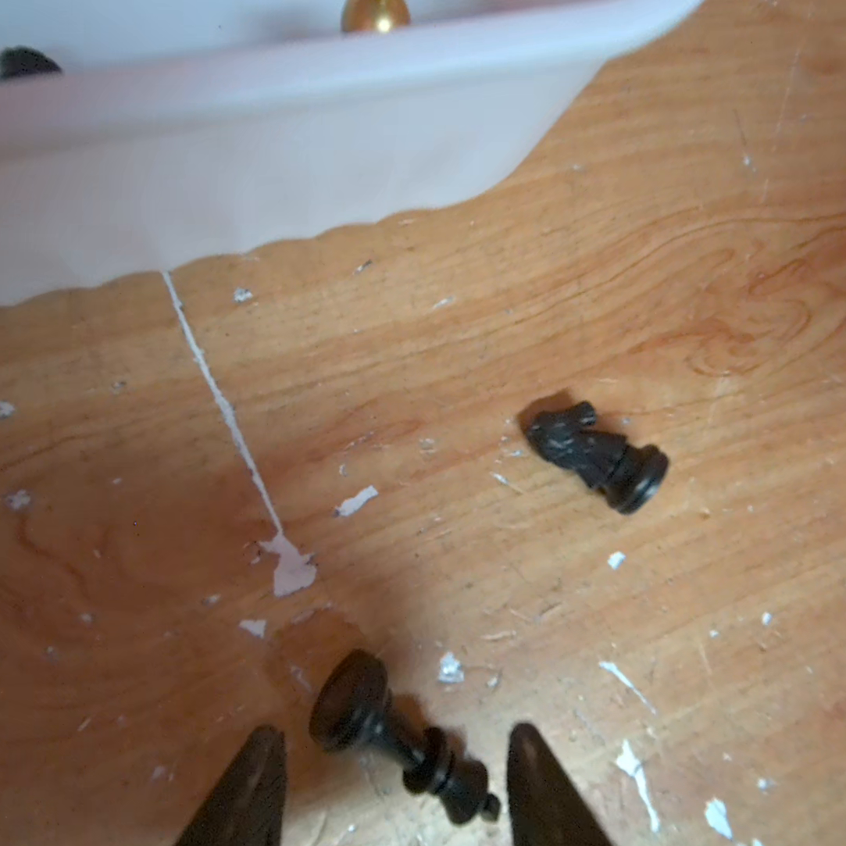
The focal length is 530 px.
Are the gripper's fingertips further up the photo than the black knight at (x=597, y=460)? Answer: no
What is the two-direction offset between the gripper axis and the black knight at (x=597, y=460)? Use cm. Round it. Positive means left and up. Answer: [-5, 3]
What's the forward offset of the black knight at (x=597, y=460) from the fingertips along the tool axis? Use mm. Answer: 51
